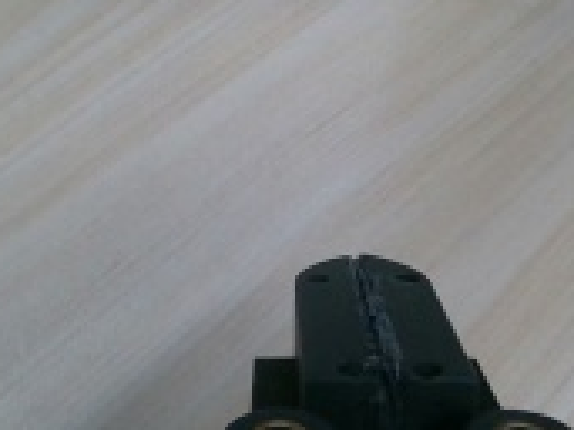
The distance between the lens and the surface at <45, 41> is 18.2 centimetres.
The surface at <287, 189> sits 17.0 centimetres from the camera.
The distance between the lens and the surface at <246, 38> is 19.1 centimetres.
